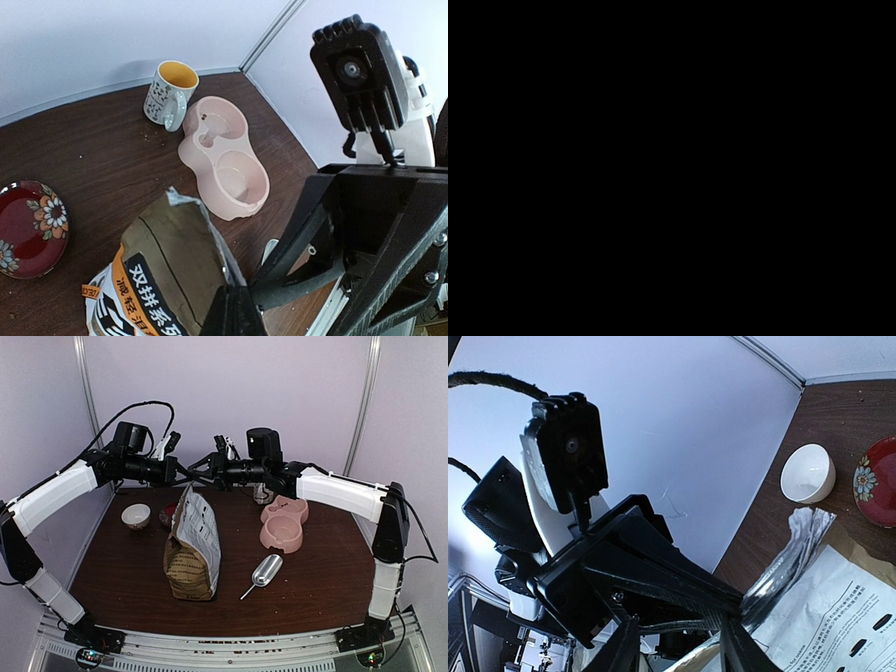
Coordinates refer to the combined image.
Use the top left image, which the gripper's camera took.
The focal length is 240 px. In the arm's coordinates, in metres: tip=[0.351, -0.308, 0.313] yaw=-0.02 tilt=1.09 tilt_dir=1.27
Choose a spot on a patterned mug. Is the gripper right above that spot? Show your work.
Patterned mug: pixel (170, 94)
Where the gripper would land: (138, 303)
Offset right in the picture ≈ -0.031 m, ignoring height (the point only appears right of the landing spot because of the viewpoint)
Offset up in the picture ≈ 0.350 m
Picture right, in the arm's axes = (cos(yaw), sin(yaw)) = (cos(-0.02), sin(-0.02)) = (1.000, -0.020)
Picture up, in the arm's axes = (-sin(yaw), cos(yaw)) = (0.020, 1.000)
Move = offset right · picture right + offset up · picture up = -0.031 · (1.000, -0.020) + 0.350 · (0.020, 1.000) = (-0.024, 0.351) m
Target = tip + move = (0.351, -0.308) + (-0.024, 0.351) = (0.327, 0.043) m
Length of the move = √((-0.024)² + 0.351²) = 0.352 m
Lined up (within 0.02 m)? 0.352 ≥ 0.02, so no
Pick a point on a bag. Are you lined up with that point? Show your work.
Bag: pixel (161, 272)
Where the gripper would land: (138, 303)
Offset right in the picture ≈ -0.028 m, ignoring height (the point only appears right of the landing spot because of the viewpoint)
Offset up in the picture ≈ 0.010 m
Picture right, in the arm's axes = (cos(yaw), sin(yaw)) = (cos(-0.02), sin(-0.02)) = (1.000, -0.020)
Picture up, in the arm's axes = (-sin(yaw), cos(yaw)) = (0.020, 1.000)
Move = offset right · picture right + offset up · picture up = -0.028 · (1.000, -0.020) + 0.010 · (0.020, 1.000) = (-0.028, 0.011) m
Target = tip + move = (0.351, -0.308) + (-0.028, 0.011) = (0.323, -0.297) m
Length of the move = √((-0.028)² + 0.011²) = 0.030 m
Lined up (within 0.02 m)? 0.030 ≥ 0.02, so no
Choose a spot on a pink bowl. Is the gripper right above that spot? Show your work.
Pink bowl: pixel (224, 168)
Where the gripper would land: (138, 303)
Offset right in the picture ≈ 0.137 m
Offset up in the picture ≈ 0.299 m
Picture right, in the arm's axes = (cos(yaw), sin(yaw)) = (cos(-0.02), sin(-0.02)) = (1.000, -0.020)
Picture up, in the arm's axes = (-sin(yaw), cos(yaw)) = (0.020, 1.000)
Move = offset right · picture right + offset up · picture up = 0.137 · (1.000, -0.020) + 0.299 · (0.020, 1.000) = (0.143, 0.296) m
Target = tip + move = (0.351, -0.308) + (0.143, 0.296) = (0.494, -0.012) m
Length of the move = √(0.143² + 0.296²) = 0.329 m
Lined up (within 0.02 m)? 0.329 ≥ 0.02, so no
